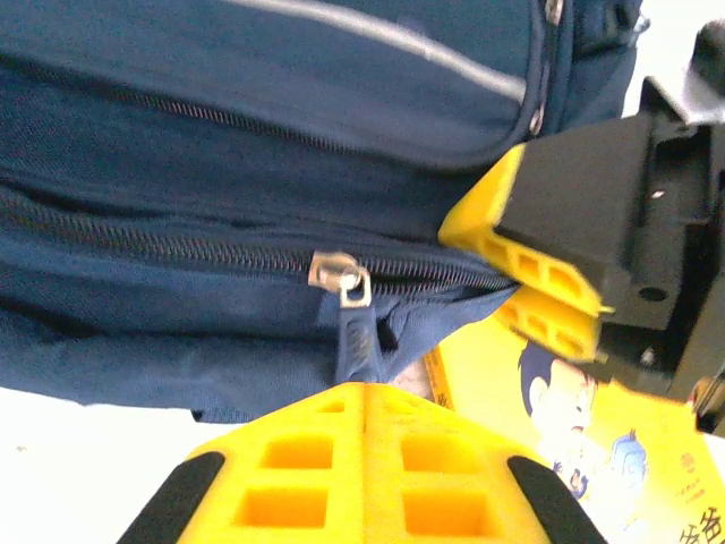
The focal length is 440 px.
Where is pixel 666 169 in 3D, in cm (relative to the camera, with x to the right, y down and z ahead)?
(9.0, -3.0, 12.9)

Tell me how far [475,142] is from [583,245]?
0.278 feet

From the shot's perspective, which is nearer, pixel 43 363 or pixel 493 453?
pixel 493 453

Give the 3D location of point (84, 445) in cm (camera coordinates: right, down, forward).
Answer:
(-9.8, 6.3, 15.6)

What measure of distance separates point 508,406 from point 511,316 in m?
0.06

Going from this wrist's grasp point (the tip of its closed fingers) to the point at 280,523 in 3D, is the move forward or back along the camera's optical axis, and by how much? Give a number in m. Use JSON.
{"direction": "back", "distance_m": 0.034}

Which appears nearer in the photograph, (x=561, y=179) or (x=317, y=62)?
(x=561, y=179)

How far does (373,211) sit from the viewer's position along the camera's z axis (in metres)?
0.17

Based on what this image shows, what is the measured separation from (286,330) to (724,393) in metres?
0.14

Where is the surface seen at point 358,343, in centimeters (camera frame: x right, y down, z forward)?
(-0.1, 2.0, 11.8)

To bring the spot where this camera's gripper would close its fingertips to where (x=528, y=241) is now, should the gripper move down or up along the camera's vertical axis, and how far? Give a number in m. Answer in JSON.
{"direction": "up", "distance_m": 0.037}

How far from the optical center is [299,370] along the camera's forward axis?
14.8cm

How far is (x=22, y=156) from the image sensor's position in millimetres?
126

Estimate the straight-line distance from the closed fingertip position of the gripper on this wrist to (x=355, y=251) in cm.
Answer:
5.0

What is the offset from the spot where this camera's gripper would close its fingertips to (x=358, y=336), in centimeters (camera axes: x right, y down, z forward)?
(-0.2, -1.2, 2.4)

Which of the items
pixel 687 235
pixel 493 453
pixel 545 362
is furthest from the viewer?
pixel 545 362

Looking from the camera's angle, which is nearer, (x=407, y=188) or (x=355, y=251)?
(x=355, y=251)

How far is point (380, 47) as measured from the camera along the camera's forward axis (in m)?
0.17

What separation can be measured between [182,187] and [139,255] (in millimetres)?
32

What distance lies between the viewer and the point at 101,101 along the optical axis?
13.7 cm

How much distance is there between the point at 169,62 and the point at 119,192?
0.05 meters

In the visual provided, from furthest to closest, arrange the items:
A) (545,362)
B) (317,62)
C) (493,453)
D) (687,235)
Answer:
(545,362), (317,62), (687,235), (493,453)

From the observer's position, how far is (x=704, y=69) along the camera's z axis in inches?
6.14

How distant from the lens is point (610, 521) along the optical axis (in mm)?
205

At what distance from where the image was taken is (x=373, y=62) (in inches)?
6.76

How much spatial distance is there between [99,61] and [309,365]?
0.380ft

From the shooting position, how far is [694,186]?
0.12 metres
